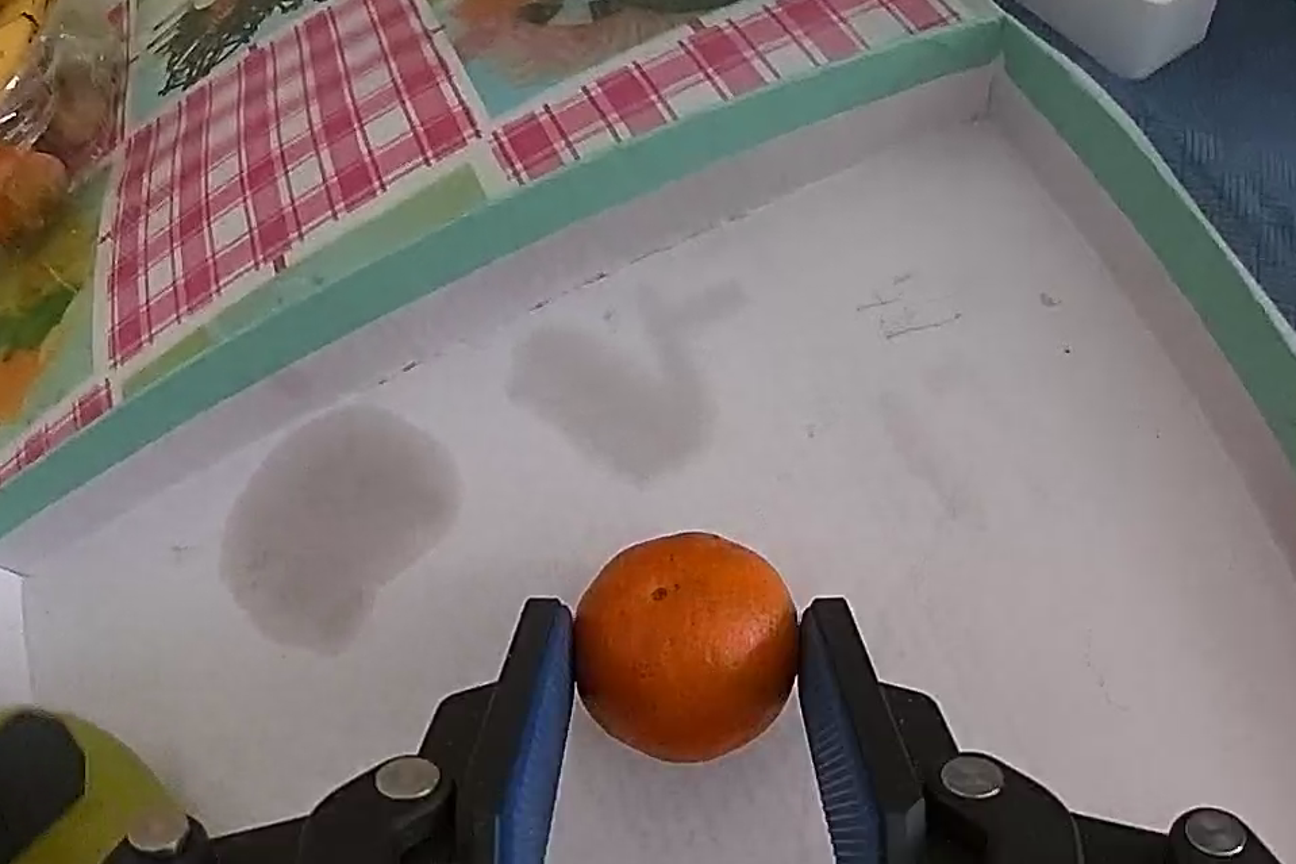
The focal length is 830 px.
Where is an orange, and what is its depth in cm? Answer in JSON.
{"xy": [684, 625], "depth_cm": 11.4}
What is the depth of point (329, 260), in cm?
18.9
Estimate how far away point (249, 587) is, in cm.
16.0
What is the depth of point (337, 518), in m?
0.163
